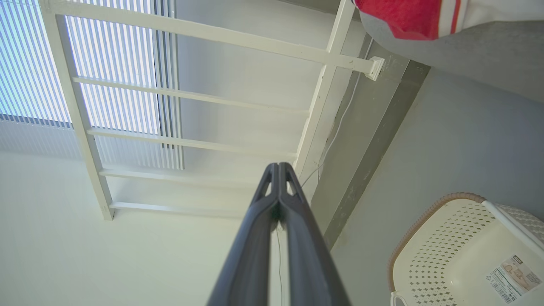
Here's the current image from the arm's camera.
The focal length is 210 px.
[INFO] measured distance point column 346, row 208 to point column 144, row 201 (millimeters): 961
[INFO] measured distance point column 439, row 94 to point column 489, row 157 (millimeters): 194
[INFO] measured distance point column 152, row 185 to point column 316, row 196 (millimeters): 823
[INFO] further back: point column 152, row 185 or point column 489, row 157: point column 152, row 185
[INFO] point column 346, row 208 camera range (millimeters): 866
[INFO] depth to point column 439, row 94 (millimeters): 502
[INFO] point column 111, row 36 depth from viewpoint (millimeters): 707
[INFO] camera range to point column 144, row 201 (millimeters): 1038
